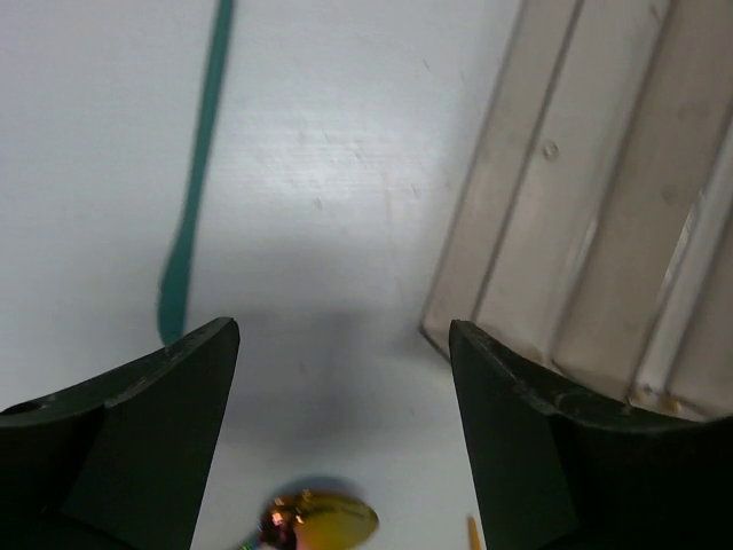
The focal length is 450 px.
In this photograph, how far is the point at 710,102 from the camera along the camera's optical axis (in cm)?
23.8

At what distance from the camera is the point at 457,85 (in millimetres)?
223

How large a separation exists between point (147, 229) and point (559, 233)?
209mm

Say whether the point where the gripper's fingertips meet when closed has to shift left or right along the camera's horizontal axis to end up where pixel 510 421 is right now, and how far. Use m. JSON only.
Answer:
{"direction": "right", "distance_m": 0.036}

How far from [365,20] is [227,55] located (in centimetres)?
6.8

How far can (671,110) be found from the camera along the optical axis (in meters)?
0.236

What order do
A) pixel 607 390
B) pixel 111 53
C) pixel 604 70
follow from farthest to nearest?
pixel 607 390 → pixel 604 70 → pixel 111 53

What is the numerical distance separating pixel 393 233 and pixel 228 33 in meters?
0.121

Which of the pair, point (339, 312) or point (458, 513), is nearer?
point (339, 312)

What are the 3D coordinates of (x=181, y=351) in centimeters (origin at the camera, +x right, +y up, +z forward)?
(-4.3, -1.8, 11.0)

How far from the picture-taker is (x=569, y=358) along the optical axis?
249 mm

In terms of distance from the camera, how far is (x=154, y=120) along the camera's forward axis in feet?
0.681

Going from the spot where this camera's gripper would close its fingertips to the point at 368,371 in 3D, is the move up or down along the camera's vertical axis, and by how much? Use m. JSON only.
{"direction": "down", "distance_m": 0.032}

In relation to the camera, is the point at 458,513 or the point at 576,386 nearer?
the point at 576,386

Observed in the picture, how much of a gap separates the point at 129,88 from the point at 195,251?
79mm

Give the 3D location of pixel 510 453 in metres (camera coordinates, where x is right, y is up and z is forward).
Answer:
(0.031, -0.035, 0.090)

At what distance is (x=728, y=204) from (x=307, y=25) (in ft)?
0.808

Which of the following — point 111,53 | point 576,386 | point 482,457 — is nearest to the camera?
point 576,386

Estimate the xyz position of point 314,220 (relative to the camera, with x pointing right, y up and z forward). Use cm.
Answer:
(-2.2, 2.9, 22.3)

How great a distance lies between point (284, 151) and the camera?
0.711ft

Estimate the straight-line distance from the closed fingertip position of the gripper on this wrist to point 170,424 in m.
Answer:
0.064

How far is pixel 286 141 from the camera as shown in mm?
216

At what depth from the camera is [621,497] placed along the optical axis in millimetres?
56

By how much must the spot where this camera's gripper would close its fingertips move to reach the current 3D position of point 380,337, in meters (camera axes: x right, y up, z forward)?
(0.017, -0.013, 0.086)

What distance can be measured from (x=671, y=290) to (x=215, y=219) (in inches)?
9.84

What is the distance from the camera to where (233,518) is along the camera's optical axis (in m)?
0.239

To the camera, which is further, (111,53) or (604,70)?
(604,70)
